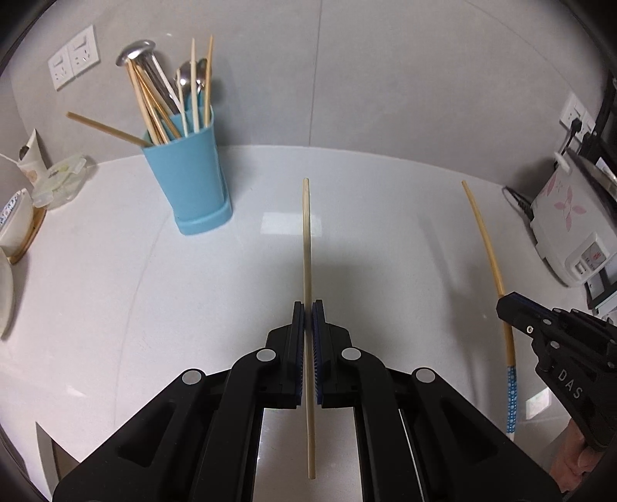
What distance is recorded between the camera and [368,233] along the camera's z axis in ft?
0.97

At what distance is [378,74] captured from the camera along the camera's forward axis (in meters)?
0.27

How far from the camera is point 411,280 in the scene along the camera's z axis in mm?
262

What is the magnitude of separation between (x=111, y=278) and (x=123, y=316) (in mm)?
63

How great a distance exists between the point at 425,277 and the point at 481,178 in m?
0.34

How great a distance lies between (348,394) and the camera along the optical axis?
0.07 meters

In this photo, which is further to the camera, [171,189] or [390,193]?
[390,193]

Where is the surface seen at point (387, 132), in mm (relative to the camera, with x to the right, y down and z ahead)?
(139, -207, 353)

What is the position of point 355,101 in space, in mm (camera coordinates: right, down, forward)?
(78, -237, 311)

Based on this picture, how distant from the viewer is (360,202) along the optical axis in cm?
32.5

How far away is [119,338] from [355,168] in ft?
1.36

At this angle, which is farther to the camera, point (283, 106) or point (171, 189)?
point (283, 106)

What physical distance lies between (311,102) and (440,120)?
0.22m

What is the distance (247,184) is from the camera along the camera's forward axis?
33.2cm

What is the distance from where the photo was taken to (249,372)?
0.228 ft

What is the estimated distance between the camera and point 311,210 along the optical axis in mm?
311

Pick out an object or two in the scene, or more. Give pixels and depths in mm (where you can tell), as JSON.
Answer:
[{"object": "blue utensil holder", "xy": [191, 182], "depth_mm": 220}, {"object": "small plastic box", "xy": [58, 185]}, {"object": "pale plain chopstick", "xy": [307, 239]}]

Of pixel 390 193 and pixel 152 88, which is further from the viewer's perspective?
pixel 390 193
